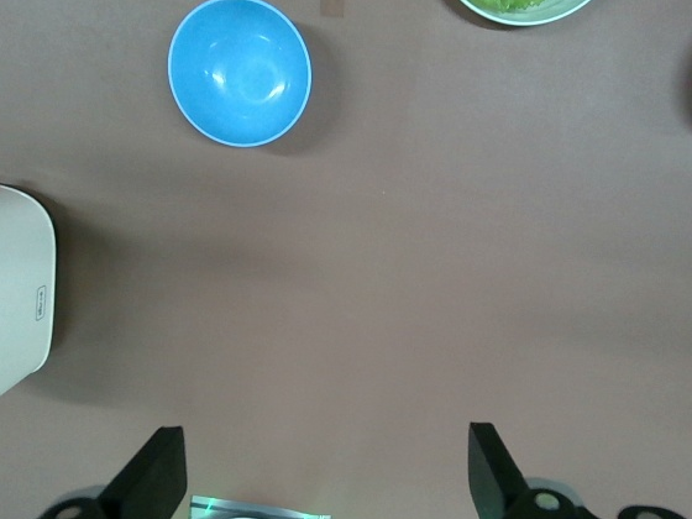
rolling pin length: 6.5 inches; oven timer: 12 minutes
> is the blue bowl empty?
yes, it's empty
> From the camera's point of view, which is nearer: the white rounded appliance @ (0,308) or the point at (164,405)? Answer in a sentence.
The white rounded appliance @ (0,308) is closest.
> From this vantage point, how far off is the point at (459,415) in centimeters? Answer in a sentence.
It's about 61.9 cm away.
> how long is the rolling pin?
6.5 inches
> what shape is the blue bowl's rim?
round, like a circle
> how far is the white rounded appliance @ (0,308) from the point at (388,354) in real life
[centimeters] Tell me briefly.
Somewhere around 41.2 cm.
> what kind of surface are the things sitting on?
they're on a plain, smooth greyish-brown surface.
